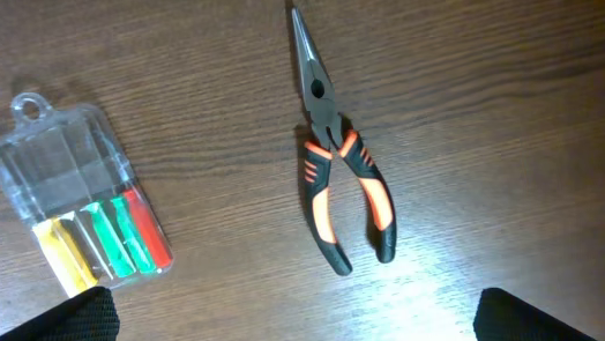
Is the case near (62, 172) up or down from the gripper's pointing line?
Down
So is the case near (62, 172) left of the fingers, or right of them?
Left
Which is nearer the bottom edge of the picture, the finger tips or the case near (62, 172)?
The finger tips
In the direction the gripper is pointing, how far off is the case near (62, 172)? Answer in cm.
Roughly 13.5 cm
